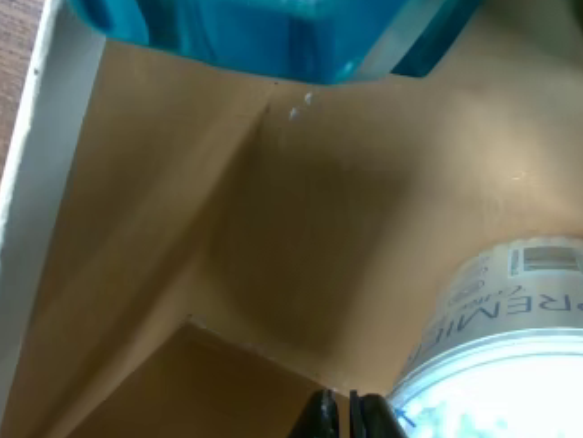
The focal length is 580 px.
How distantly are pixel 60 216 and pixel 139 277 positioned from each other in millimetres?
48

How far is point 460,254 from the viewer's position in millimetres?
169

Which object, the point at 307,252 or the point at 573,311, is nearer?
the point at 573,311

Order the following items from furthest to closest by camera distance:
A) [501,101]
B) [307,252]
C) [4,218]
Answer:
1. [307,252]
2. [501,101]
3. [4,218]

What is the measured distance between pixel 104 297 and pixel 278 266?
0.070 meters

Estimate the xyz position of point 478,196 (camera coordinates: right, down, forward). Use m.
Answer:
(0.054, -0.006, 0.163)

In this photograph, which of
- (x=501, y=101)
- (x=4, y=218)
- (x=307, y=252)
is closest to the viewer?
(x=4, y=218)

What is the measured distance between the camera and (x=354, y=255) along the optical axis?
0.178 m

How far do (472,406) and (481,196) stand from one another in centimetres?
8.8

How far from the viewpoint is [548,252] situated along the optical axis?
0.435 feet

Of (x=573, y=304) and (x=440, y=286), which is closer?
(x=573, y=304)

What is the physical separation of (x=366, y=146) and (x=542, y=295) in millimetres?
79

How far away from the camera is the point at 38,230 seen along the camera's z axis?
0.088m

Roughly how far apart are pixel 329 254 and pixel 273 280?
0.067ft

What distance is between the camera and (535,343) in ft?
0.275

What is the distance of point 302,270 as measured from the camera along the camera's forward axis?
0.601 feet

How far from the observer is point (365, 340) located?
0.184m

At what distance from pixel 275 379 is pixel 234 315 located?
0.080 feet

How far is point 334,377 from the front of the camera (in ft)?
0.623

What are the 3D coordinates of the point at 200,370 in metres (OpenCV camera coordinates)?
(-0.027, 0.045, 0.180)

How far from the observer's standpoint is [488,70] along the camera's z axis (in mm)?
153

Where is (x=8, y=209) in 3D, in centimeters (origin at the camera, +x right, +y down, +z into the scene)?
(-3.7, -0.1, 8.1)

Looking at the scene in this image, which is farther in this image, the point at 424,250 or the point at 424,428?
the point at 424,250
